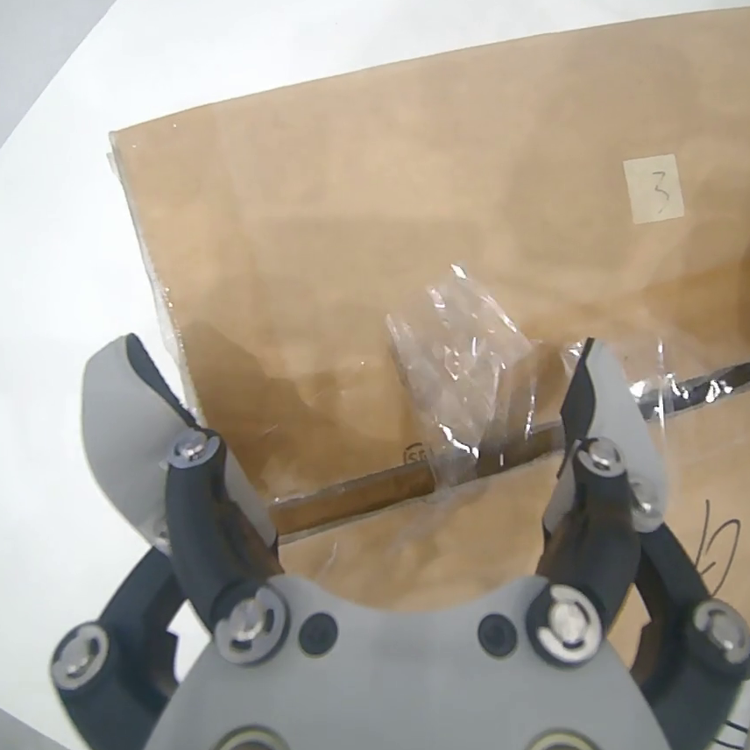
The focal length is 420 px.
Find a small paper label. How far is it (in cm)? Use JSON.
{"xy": [654, 188], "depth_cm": 12.8}
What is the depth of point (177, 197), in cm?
11.1
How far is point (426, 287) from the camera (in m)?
0.12
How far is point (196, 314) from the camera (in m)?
0.12
